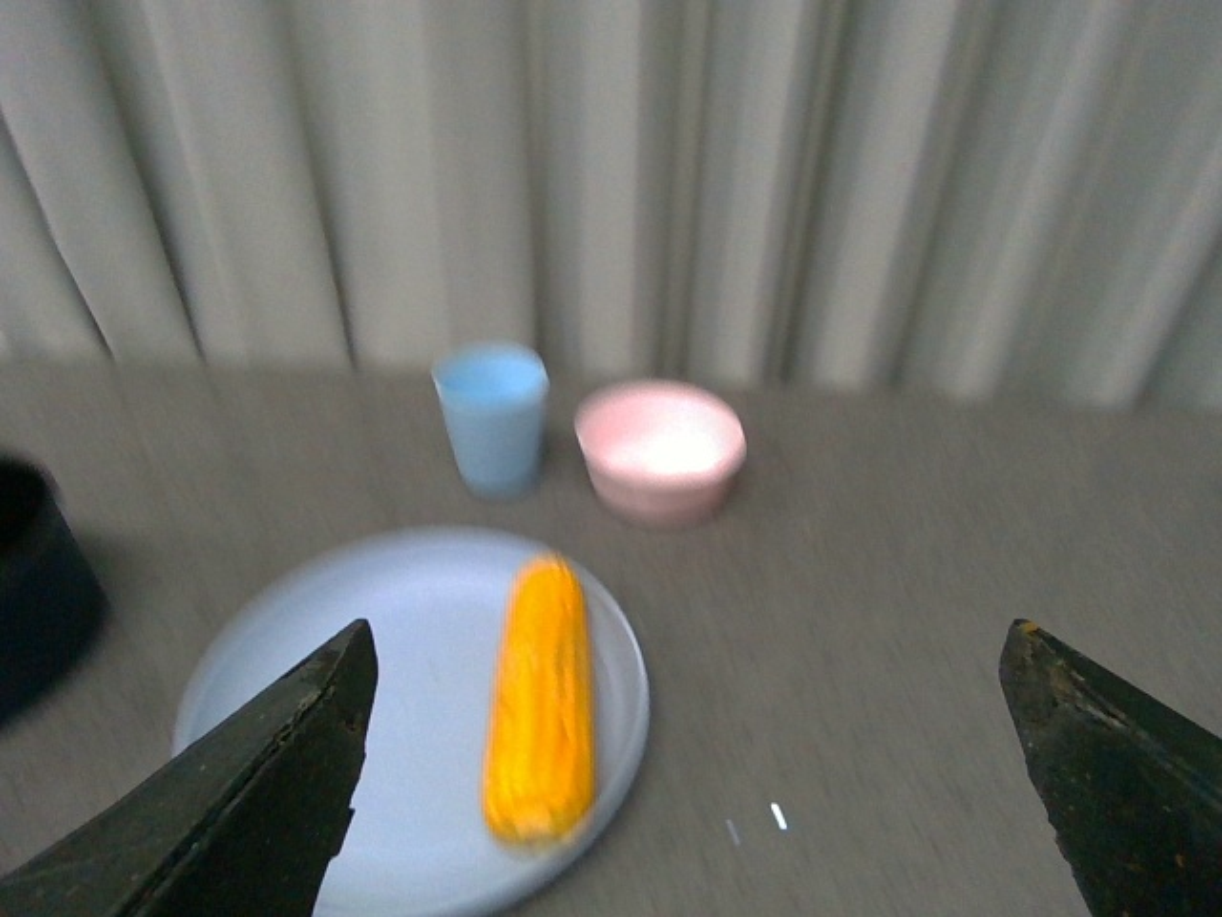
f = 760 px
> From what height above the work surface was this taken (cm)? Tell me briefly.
The lens's height over the work surface is 34.0 cm.
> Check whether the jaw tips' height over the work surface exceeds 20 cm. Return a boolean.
true
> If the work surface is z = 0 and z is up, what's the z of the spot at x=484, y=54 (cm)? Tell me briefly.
Measured up from the work surface, the spot at x=484, y=54 is at 26.4 cm.
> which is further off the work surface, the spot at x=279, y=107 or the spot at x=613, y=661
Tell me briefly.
Of the spot at x=279, y=107 and the spot at x=613, y=661, the spot at x=279, y=107 is higher.
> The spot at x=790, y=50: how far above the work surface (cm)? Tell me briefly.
Measured up from the work surface, the spot at x=790, y=50 is at 27.2 cm.
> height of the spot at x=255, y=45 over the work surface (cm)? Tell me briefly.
Measured up from the work surface, the spot at x=255, y=45 is at 26.8 cm.
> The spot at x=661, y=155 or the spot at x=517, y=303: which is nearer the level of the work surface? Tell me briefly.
Of the spot at x=661, y=155 and the spot at x=517, y=303, the spot at x=517, y=303 is lower.
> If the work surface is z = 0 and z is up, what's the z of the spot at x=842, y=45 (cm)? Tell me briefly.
Measured up from the work surface, the spot at x=842, y=45 is at 27.3 cm.
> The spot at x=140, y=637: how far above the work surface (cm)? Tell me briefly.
Relative to the work surface, the height of the spot at x=140, y=637 is 0.0 cm.
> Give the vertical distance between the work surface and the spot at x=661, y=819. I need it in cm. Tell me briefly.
Measured up from the work surface, the spot at x=661, y=819 is at 0.0 cm.
